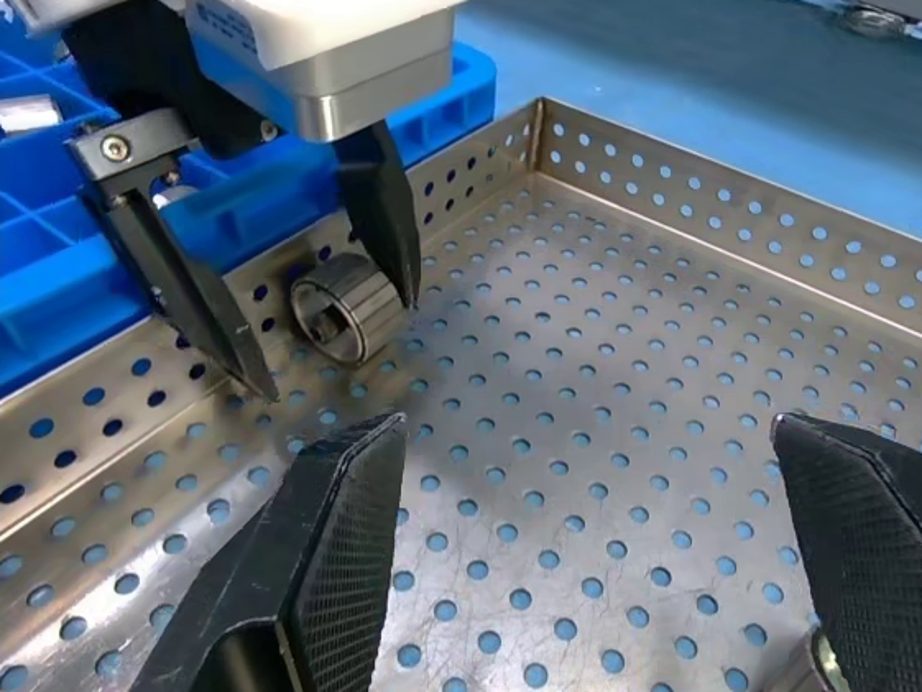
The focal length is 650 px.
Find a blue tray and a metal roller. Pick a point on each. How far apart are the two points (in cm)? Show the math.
Blue tray: at (68, 295), depth ≈ 17.0 cm
Metal roller: at (349, 309), depth ≈ 21.4 cm
Offset across the image ≈ 6.4 cm
Depth offset = 21.4 − 17.0 = 4.4 cm
Distance = √(offset across the image² + depth offset²) = √(6.4² + 4.4²) = 7.8 cm
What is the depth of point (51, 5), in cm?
13.4
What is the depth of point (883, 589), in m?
0.071
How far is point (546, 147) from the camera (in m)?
0.322
